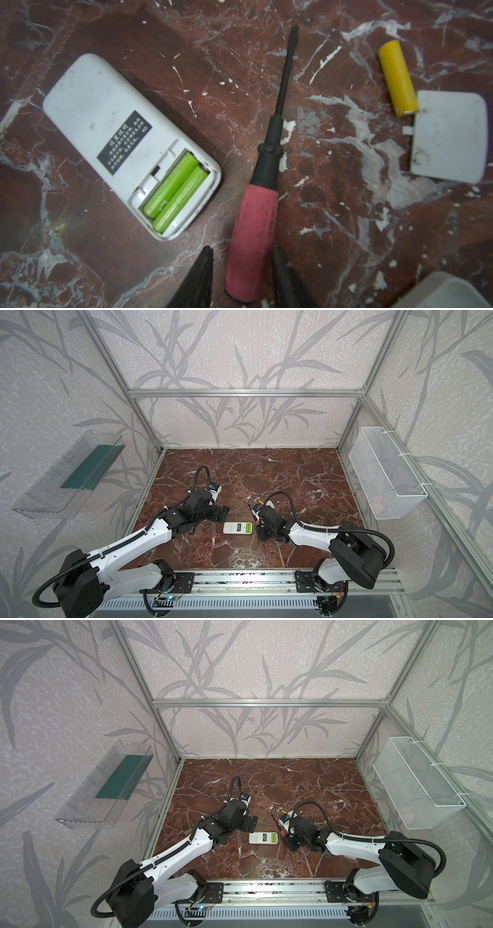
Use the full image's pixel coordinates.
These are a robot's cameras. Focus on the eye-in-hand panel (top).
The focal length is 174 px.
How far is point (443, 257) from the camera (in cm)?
9.6
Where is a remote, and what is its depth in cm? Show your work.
Position in the image: (101, 112)
Edge pixels: (57, 81), (199, 212)
Size in the image = √((199 - 57)² + (212 - 81)²) = 193 px
True size ≈ 13.3 cm
Distance from the camera = focal length × true size / size in the image = 174 × 13.3 / 193 = 12.0 cm
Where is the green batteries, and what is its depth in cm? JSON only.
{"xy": [179, 193], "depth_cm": 10.5}
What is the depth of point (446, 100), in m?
0.102
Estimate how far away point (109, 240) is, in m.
0.122
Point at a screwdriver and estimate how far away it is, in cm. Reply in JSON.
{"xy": [253, 226], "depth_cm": 9.1}
